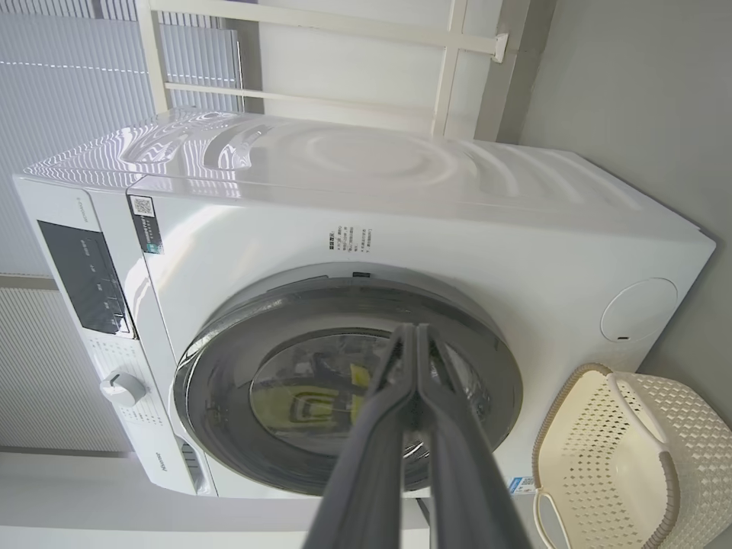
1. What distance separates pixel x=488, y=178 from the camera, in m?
Close to 0.516 m.
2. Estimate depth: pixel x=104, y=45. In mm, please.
It's roughly 1003 mm from the lens.
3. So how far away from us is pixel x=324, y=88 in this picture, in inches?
Looks like 42.2 in.
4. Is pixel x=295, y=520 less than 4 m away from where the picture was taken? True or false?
true
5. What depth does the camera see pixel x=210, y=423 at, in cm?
I'd estimate 50.2 cm.
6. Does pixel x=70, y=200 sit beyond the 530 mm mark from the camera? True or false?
false
